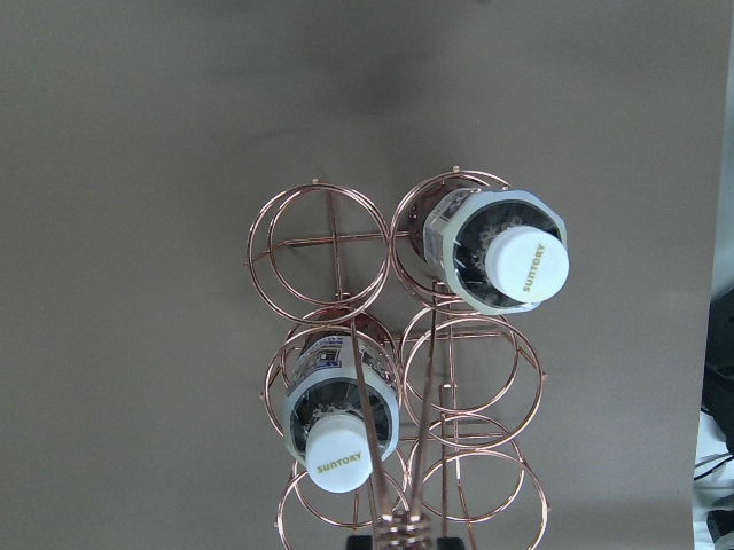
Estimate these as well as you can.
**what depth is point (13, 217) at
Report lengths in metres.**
I'd say 0.438 metres.

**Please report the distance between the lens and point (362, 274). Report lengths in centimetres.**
That's 43.7 centimetres.

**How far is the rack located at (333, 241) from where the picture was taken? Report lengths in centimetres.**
It's roughly 42.9 centimetres from the lens.

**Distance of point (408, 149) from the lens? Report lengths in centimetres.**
The camera is 41.4 centimetres from point (408, 149).

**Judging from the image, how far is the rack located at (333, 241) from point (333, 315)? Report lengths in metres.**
Looks like 0.060 metres.

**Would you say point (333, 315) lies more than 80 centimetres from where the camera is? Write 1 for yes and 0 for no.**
0

